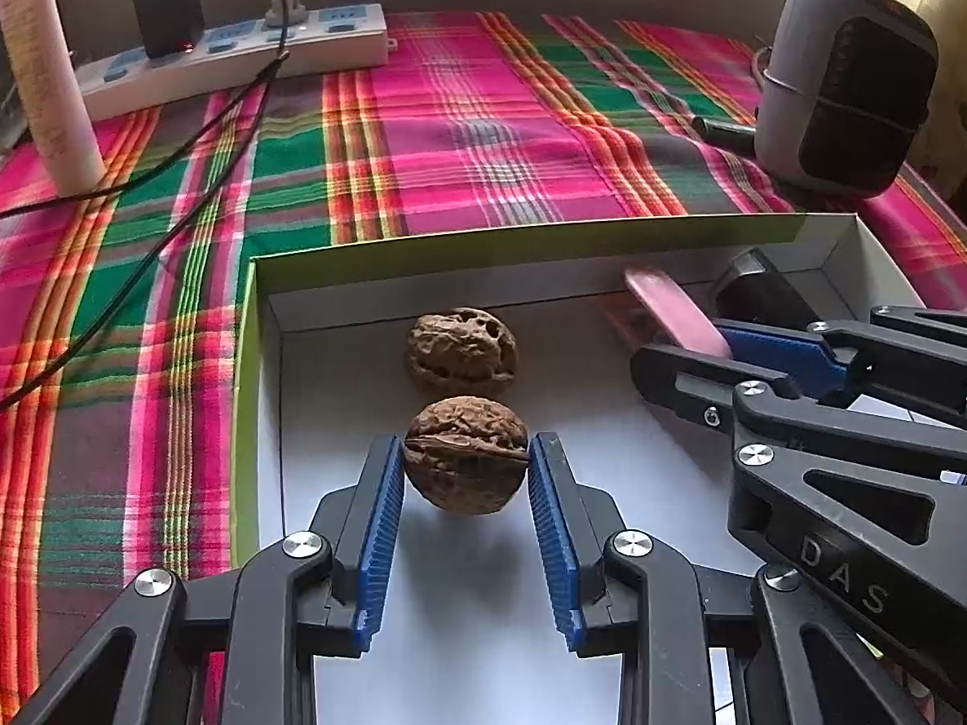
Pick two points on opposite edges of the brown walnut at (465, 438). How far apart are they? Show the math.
Real size ~ 2.8 cm
Edges: (463, 513), (467, 396)
Apparent size = sqrt((467 - 463)**2 + (513 - 396)**2) = 117 px
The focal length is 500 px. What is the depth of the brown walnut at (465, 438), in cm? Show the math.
Distance = focal length * real size / apparent size = 500 * 2.8 / 117 = 12.0 cm
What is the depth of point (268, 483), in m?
0.116
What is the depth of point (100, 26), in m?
0.343
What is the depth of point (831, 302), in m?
0.184
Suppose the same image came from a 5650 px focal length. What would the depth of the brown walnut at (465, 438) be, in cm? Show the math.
Distance = focal length * real size / apparent size = 5650 * 2.8 / 117 = 135.2 cm
